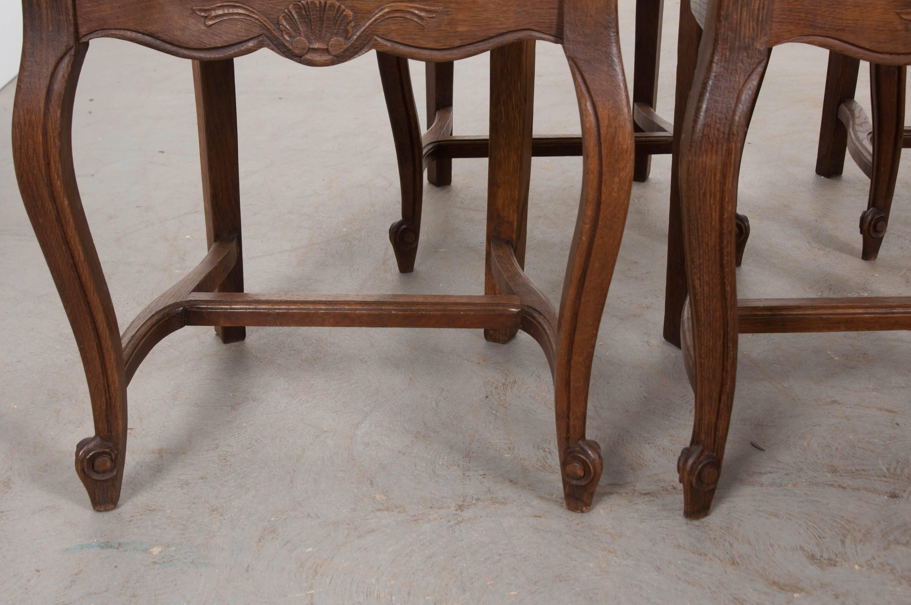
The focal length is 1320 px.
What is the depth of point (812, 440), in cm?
111.8
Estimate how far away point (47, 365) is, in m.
1.24
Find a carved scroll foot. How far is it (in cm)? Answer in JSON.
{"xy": [99, 472], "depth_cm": 101.7}
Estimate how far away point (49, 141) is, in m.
0.91
